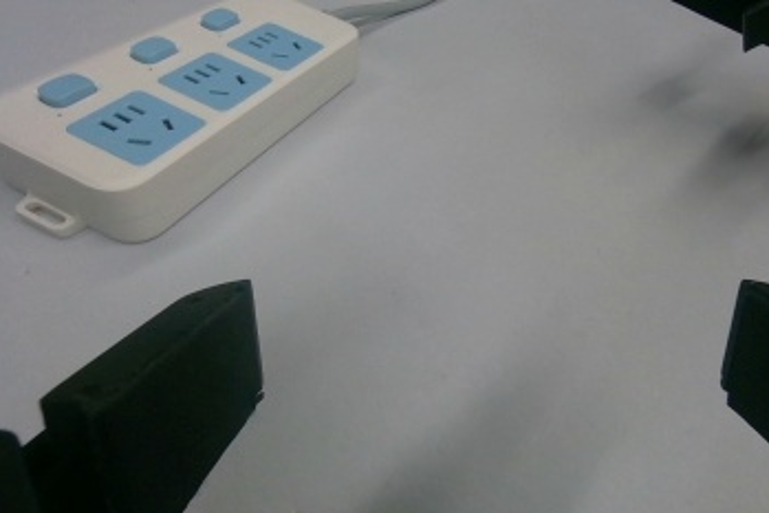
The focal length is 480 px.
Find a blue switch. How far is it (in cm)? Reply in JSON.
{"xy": [69, 86], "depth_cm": 18.0}
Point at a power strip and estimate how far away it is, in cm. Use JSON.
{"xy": [122, 137], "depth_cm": 17.2}
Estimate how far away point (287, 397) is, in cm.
15.8
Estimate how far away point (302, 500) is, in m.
0.140
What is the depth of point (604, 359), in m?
0.197
